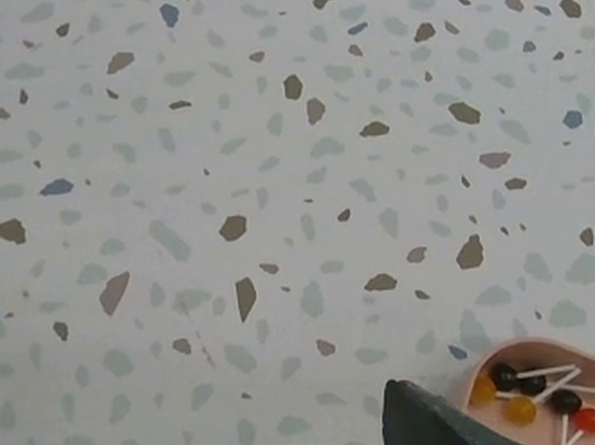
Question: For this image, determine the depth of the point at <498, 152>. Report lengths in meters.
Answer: About 0.466 m

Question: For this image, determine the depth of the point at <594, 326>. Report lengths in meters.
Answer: About 0.413 m

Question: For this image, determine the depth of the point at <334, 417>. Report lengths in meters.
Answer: About 0.369 m

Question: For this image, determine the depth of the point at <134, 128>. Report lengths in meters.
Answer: About 0.443 m

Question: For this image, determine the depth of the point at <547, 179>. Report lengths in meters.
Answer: About 0.459 m

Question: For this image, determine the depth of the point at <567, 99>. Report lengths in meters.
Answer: About 0.493 m

